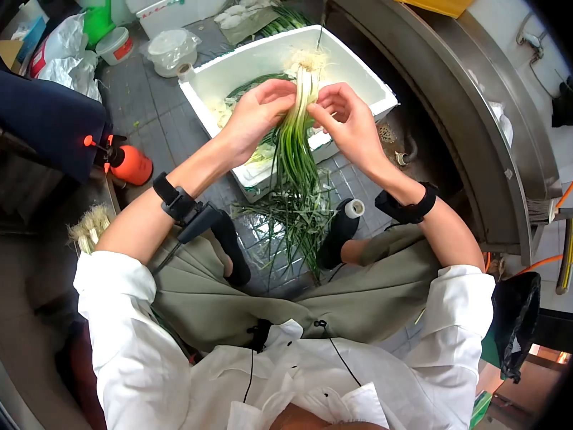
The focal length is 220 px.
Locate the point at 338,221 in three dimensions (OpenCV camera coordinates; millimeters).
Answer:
(198, 26, 813)

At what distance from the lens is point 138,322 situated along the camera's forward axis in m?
0.186

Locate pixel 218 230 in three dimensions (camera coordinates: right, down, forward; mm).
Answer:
(-249, 56, 774)

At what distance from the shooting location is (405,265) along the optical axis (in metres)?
0.363

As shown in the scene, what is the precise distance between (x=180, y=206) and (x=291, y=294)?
25.95 inches

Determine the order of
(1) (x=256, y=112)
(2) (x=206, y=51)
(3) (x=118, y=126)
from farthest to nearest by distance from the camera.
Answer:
(2) (x=206, y=51), (3) (x=118, y=126), (1) (x=256, y=112)

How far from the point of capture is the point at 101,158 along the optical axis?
52.4cm

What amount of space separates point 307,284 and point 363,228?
12.77 inches

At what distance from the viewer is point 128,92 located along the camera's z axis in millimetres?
823

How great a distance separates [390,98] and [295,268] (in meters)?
0.709

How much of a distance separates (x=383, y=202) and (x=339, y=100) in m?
0.172

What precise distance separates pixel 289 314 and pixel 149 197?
1.137 ft

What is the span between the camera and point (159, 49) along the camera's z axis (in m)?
0.679

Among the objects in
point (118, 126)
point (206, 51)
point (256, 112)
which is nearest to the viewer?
point (256, 112)

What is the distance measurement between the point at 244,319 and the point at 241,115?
0.355 metres

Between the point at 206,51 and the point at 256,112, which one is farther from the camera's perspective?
the point at 206,51

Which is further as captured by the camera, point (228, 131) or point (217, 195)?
point (217, 195)

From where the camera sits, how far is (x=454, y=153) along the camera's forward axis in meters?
0.670

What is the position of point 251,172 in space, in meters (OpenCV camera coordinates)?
(-0.085, -0.106, 0.530)

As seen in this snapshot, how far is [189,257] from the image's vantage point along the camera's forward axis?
347 mm

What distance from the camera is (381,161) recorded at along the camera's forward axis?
0.266 meters

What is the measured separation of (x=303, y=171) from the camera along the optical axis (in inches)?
15.09

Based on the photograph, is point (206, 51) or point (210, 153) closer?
point (210, 153)
